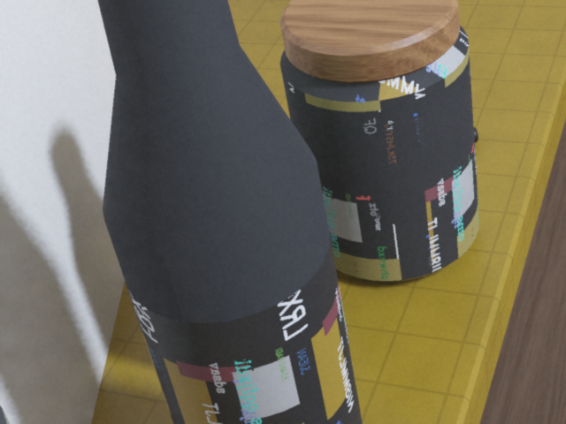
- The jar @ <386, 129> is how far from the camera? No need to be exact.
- 393 millimeters
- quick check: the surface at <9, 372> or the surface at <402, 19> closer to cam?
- The surface at <9, 372>
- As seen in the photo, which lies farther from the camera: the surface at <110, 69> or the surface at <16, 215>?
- The surface at <110, 69>
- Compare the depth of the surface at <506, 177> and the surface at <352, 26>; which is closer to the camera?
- The surface at <352, 26>
